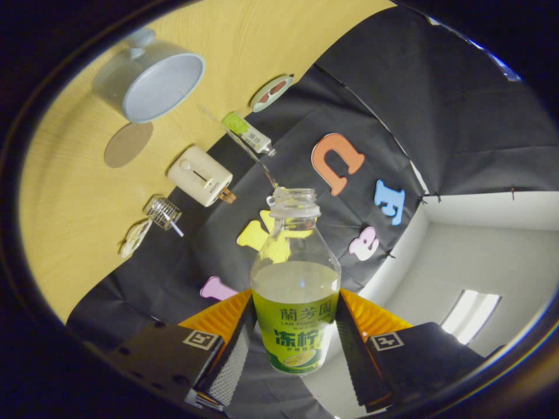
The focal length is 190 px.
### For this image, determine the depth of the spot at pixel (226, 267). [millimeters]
about 783 millimeters

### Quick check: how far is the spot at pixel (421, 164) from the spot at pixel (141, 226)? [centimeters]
about 143.0 centimeters

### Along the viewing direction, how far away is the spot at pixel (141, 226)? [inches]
about 20.0 inches

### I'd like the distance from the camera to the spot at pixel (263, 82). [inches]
about 17.6 inches

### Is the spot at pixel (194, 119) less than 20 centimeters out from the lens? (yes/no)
no

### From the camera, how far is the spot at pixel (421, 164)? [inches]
about 34.0 inches

